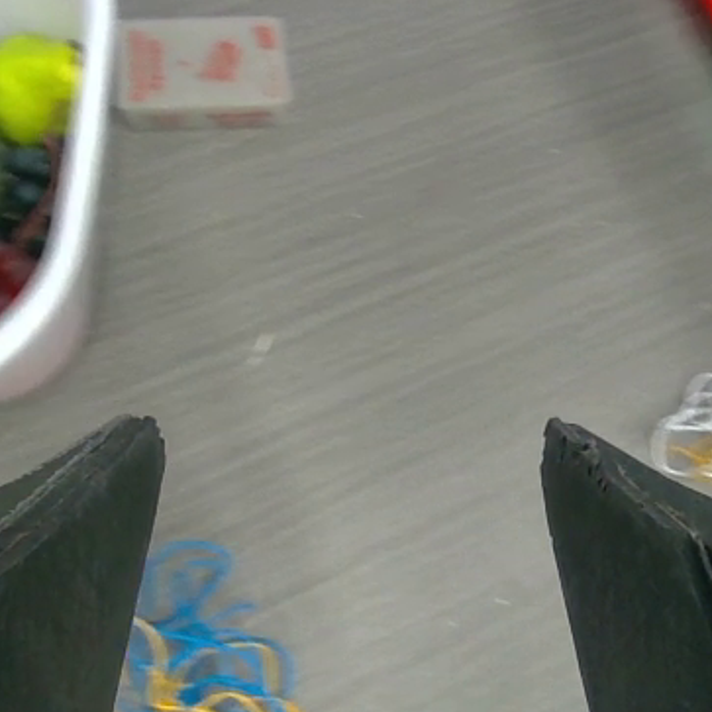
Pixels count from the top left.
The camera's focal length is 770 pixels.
> From the camera's view, does the small box at (197, 71) sit left or right of the gripper?
left
> If we drive the gripper forward 0.19 meters, do the fingertips stop short of the point where they'd be even with the small box at (197, 71)? True or false?
true
